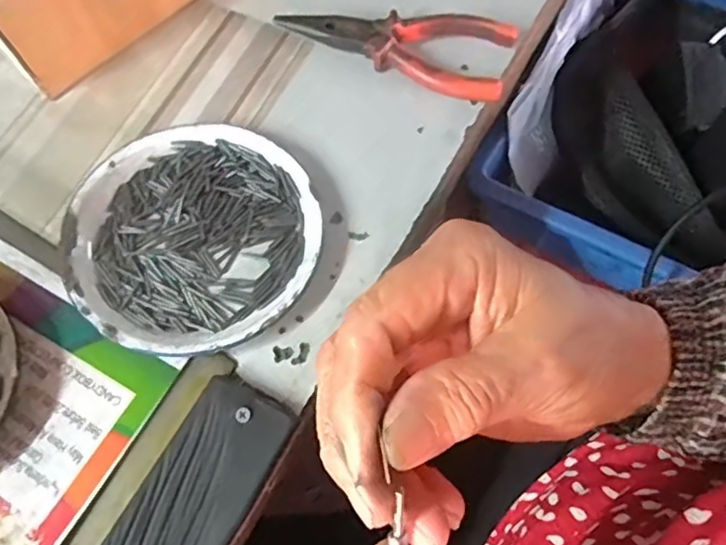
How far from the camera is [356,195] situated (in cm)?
36.3

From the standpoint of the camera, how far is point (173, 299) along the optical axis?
333 millimetres

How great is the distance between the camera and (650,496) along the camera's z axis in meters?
0.309

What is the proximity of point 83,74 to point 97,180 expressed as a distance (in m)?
0.088

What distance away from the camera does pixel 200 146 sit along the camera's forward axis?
369mm

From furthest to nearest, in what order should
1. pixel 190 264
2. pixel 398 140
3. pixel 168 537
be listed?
pixel 398 140 → pixel 190 264 → pixel 168 537

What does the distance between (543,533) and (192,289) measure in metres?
0.234

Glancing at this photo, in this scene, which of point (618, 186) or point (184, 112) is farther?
point (618, 186)

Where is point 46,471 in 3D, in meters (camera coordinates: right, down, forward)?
(-0.152, 0.096, 0.303)

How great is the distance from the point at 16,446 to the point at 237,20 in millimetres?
285

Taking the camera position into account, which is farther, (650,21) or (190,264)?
(650,21)

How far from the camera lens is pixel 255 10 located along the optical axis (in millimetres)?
419

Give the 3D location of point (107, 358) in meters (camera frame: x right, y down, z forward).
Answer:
(-0.131, 0.045, 0.325)

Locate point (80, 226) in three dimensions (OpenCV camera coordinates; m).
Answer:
(-0.153, -0.024, 0.347)

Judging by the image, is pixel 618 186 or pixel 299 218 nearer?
pixel 299 218

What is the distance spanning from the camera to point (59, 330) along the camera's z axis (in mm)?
332

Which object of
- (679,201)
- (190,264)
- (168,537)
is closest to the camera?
(168,537)

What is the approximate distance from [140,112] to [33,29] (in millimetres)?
67

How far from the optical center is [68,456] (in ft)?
1.001

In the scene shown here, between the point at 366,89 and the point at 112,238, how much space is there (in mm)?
173

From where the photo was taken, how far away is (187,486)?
0.290 meters

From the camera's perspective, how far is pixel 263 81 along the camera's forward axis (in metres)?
0.394

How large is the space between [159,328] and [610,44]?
1.299 ft
